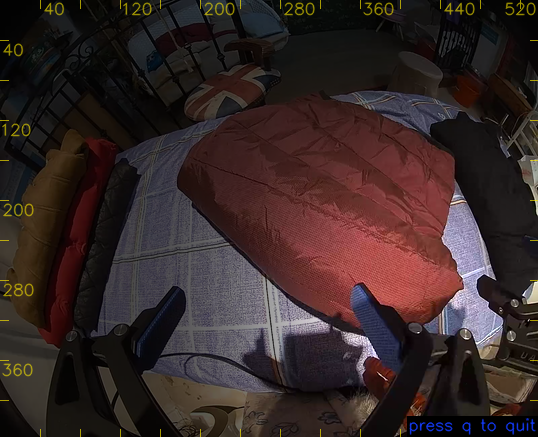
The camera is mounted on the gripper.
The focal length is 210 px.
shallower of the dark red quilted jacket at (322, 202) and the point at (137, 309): dark red quilted jacket at (322, 202)
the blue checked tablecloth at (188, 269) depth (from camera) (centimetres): 36.3
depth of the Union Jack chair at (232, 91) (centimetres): 60.7
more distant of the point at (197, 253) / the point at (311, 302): point at (197, 253)
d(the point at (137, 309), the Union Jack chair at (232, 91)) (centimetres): 70.9
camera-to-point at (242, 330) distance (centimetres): 30.9
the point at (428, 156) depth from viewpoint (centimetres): 33.6
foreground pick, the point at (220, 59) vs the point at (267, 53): point at (267, 53)
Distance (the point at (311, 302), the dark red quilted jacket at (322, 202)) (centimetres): 11.6
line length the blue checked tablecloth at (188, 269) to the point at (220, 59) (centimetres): 90.8
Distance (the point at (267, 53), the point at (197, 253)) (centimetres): 66.5
